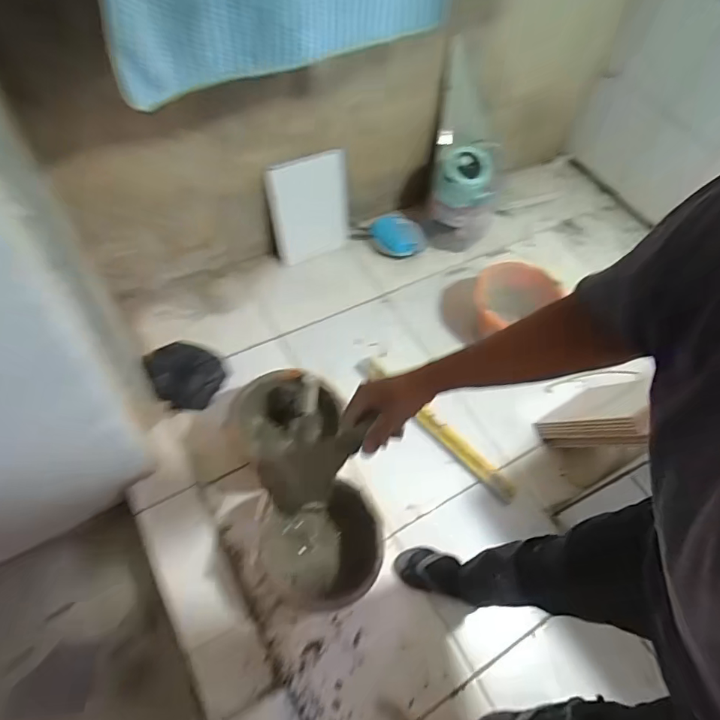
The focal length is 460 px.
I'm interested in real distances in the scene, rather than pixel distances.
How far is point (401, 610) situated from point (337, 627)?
0.160 m

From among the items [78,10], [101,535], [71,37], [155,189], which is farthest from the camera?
[155,189]

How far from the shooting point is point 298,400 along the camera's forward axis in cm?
128.6

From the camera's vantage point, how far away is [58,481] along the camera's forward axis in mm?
1133

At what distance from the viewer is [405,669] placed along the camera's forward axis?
1067 millimetres

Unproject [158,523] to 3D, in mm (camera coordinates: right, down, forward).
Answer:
(-519, 421, 1196)

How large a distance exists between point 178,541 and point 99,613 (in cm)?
22.7

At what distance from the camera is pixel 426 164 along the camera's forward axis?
199.8 centimetres

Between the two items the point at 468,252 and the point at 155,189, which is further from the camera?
the point at 468,252

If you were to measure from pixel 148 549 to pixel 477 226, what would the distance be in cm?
152.7

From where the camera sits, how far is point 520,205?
2001 mm

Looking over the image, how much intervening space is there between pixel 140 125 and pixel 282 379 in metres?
0.727

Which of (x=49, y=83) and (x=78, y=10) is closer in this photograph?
(x=78, y=10)

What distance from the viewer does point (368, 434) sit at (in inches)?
20.74

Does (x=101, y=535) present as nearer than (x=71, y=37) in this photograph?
No

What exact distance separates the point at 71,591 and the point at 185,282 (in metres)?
0.953

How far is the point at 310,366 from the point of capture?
155.0 centimetres

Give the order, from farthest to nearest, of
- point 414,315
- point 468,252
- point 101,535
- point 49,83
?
point 468,252, point 414,315, point 101,535, point 49,83

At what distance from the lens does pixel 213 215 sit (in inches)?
62.18

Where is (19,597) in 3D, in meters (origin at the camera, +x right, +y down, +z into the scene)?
(-0.785, 0.546, 1.071)

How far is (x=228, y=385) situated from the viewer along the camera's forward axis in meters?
1.418

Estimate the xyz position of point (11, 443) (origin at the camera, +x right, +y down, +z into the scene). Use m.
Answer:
(-0.789, 0.190, 1.053)

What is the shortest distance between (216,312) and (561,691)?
1.403m
